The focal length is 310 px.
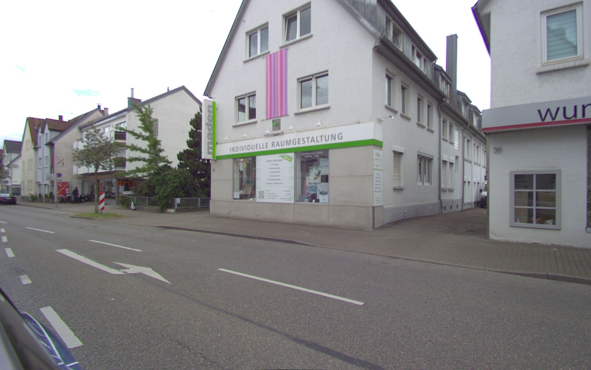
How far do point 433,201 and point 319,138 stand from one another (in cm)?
856

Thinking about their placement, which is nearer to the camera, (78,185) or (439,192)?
(439,192)

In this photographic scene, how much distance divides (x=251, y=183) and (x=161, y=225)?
4955 mm

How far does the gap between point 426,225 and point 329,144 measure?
4.67m

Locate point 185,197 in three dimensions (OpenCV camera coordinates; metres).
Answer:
(-7.19, 0.90, 21.02)

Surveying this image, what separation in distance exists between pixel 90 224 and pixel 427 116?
18107mm

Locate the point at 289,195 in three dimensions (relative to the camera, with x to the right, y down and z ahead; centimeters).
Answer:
(-8, 47, 1347)

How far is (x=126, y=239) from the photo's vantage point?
10090 mm

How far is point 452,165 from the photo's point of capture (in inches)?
819

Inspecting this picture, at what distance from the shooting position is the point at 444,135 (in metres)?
19.5

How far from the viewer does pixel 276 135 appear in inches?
555

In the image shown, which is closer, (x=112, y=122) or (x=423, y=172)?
(x=423, y=172)

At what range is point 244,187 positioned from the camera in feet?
55.4

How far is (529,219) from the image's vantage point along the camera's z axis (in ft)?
28.2

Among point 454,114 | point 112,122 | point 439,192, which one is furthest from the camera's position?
point 112,122

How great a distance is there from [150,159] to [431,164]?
2697 cm

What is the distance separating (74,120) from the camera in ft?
152

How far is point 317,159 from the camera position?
13980 mm

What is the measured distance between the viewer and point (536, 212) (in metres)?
8.81

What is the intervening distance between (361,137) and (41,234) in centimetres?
1213

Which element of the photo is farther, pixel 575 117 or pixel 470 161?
pixel 470 161

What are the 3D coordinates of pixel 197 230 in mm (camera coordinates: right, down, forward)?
(-3653, 1781, 12057)

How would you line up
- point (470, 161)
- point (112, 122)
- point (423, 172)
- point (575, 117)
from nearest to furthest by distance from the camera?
1. point (575, 117)
2. point (423, 172)
3. point (470, 161)
4. point (112, 122)
